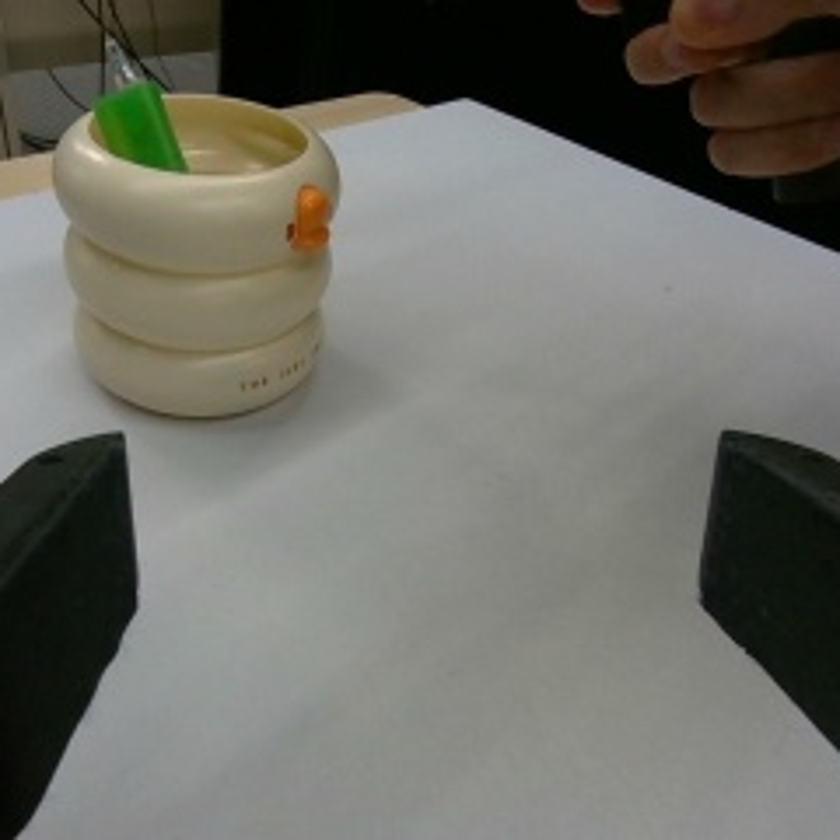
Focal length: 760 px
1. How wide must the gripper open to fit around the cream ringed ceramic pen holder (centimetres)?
9.5 cm
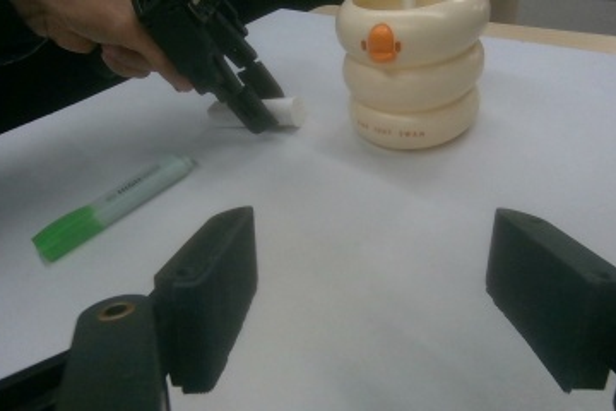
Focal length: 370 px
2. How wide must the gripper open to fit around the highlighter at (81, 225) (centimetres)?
2.1 cm
